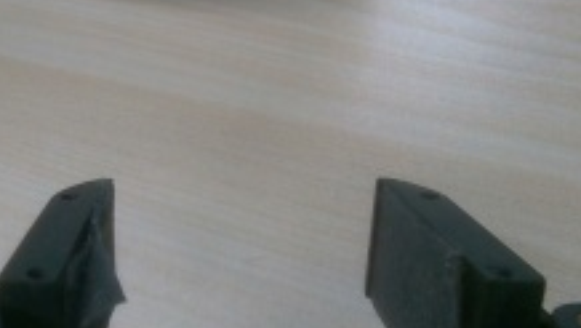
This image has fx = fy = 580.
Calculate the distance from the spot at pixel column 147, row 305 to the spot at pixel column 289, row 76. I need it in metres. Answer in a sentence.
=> My estimate is 0.087 m.
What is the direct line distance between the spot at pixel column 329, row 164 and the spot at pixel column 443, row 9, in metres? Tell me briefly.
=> Around 0.071 m.
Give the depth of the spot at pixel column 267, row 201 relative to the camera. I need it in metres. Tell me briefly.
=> About 0.165 m from the camera.
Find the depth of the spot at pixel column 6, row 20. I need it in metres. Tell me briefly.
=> 0.223 m.
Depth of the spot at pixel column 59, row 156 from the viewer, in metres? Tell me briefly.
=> Somewhere near 0.180 m.
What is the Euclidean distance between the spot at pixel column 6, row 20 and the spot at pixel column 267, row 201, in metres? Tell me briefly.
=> Estimated: 0.142 m.
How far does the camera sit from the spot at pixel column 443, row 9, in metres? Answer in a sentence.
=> The camera is 0.202 m from the spot at pixel column 443, row 9.
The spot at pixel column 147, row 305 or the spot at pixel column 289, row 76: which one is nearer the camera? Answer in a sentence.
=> The spot at pixel column 147, row 305 is nearer.
